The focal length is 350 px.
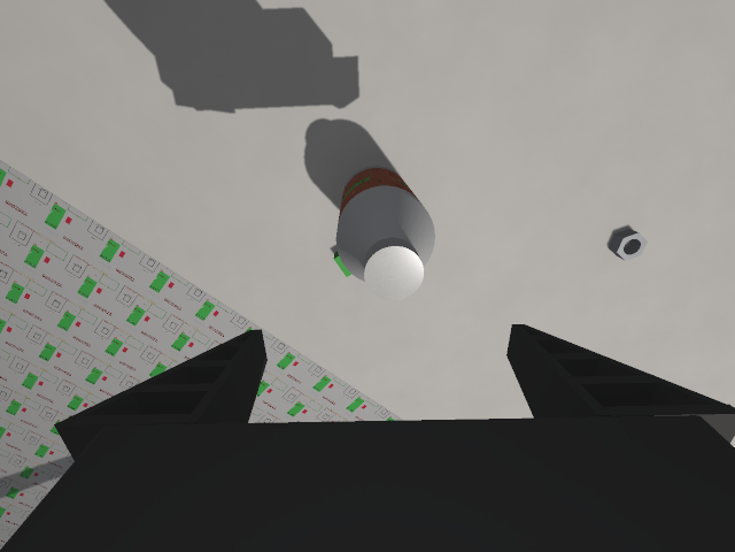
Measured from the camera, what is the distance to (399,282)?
0.18 metres

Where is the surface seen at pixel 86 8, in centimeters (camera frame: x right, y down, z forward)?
(-21.2, -20.1, 26.3)

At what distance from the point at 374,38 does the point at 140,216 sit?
26.2cm

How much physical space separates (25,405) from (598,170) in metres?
2.22

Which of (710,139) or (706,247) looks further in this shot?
(706,247)

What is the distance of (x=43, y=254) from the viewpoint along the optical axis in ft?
4.15

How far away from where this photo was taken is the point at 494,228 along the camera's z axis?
13.58 inches

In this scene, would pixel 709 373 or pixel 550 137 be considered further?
pixel 709 373

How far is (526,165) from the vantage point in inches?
12.63

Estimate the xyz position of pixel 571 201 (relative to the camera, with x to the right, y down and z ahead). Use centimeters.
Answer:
(19.7, -7.1, 33.7)

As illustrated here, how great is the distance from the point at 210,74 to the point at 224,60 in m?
0.02

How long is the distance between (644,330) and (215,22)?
524 millimetres

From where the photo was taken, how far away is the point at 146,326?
4.600ft

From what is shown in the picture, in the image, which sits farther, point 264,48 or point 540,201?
point 540,201

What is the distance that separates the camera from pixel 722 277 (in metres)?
0.38

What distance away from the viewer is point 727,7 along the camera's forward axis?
27.6 cm

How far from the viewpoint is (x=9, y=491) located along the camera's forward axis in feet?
5.82
